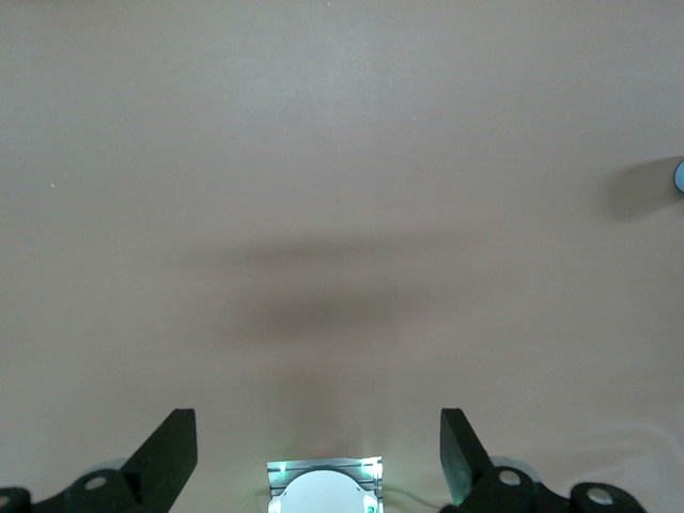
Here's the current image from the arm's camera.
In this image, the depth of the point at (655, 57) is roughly 537 mm.
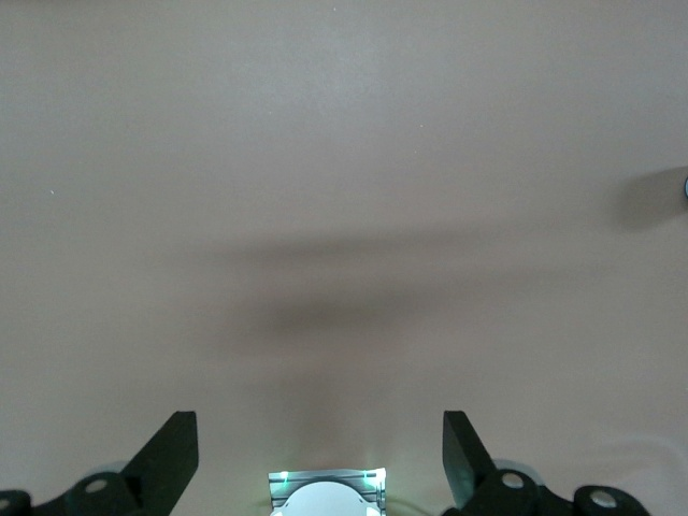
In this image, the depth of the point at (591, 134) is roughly 553 mm.
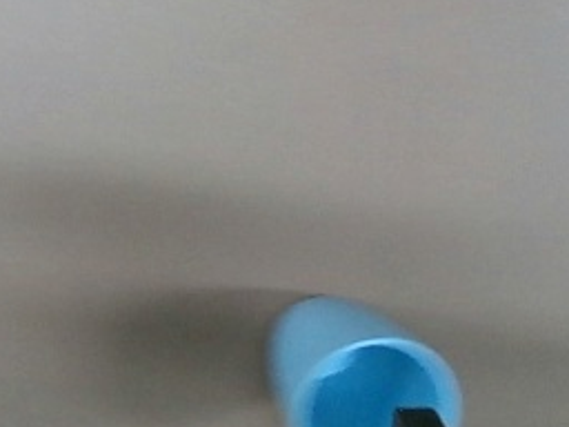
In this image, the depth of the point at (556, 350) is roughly 576 mm.
